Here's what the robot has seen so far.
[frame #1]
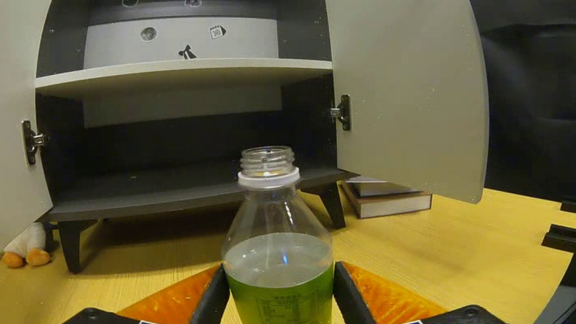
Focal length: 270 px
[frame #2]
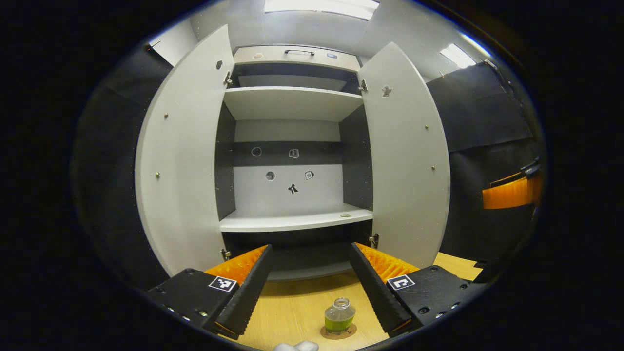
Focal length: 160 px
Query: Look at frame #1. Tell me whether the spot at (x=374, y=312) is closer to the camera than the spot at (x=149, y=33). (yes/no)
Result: yes
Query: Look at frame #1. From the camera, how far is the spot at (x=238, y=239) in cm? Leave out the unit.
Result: 12.3
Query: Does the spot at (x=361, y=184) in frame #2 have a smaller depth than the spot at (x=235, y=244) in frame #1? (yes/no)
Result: no
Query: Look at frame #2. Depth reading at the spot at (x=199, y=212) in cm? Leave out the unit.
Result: 24.6
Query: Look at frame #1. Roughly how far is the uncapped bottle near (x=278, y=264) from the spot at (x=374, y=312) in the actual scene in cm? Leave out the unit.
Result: 5.0
